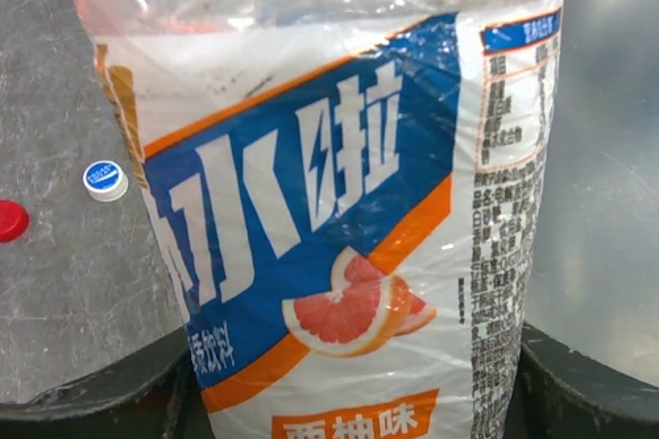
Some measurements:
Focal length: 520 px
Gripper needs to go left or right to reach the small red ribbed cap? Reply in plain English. With respect to the fingers, the small red ribbed cap is located on the left.
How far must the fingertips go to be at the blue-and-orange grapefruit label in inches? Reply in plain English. Measured at the fingertips, my distance to the blue-and-orange grapefruit label is 3.4 in.
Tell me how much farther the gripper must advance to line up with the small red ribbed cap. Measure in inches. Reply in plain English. Along where the gripper points, the separation between its tips and the small red ribbed cap is 6.8 in.
